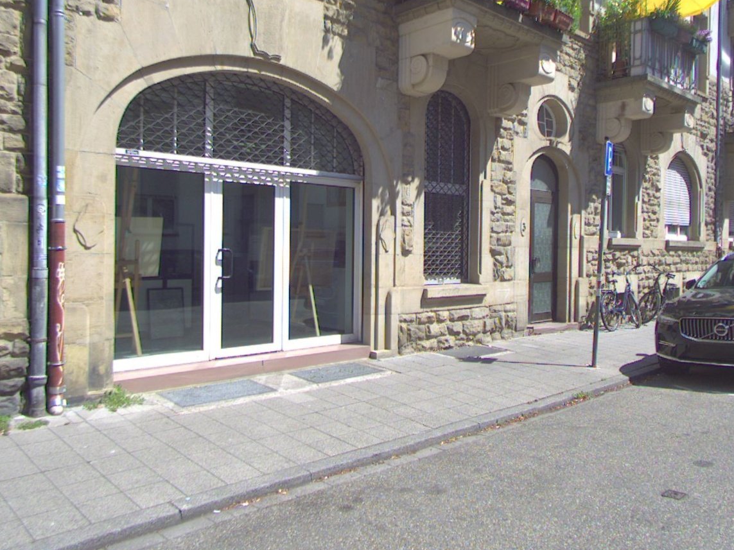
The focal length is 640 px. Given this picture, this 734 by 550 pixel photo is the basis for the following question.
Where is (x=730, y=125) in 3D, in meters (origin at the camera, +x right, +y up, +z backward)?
(9.87, 3.91, -17.42)

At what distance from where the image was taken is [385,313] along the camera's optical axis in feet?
27.8

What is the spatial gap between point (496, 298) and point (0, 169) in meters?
7.18

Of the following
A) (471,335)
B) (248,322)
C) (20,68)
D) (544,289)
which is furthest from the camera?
(544,289)

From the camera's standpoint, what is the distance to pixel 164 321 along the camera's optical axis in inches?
343

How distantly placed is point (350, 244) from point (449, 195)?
6.12 feet

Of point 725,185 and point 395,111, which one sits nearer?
point 395,111

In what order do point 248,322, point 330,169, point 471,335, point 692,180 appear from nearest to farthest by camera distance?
point 330,169, point 471,335, point 248,322, point 692,180

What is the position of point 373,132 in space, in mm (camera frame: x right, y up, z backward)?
(85, 1792, -8260)

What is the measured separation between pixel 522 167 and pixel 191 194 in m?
6.17

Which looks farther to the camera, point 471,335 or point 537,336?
point 537,336

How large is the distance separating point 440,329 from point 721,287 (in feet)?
13.5

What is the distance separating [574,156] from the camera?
463 inches

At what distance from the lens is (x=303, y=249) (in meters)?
8.43

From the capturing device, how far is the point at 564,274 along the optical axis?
11989 mm

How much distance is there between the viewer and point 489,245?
10.0m

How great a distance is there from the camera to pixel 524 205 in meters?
10.7

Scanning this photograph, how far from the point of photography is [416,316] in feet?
28.8

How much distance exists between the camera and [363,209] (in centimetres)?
851

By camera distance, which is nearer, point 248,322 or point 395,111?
point 395,111

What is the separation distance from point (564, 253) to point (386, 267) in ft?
16.1

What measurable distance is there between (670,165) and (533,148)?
6097 mm

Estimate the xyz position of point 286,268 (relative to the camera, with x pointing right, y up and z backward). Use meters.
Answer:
(-0.98, 0.08, -7.74)
